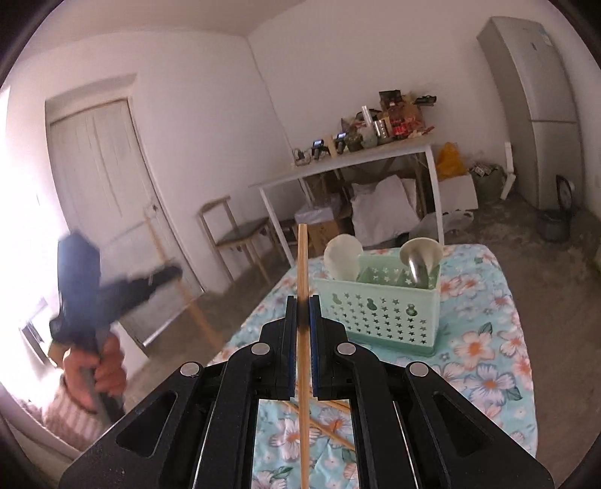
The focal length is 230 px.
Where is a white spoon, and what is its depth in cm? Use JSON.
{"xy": [344, 256], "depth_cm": 34.4}
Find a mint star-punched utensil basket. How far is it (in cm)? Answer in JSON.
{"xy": [383, 312], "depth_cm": 28.9}
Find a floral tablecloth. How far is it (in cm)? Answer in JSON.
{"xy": [485, 339], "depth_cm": 24.5}
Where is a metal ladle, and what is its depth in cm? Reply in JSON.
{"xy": [419, 258], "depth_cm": 25.1}
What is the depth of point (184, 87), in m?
1.542
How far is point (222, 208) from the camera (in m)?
1.918
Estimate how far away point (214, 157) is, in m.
1.862
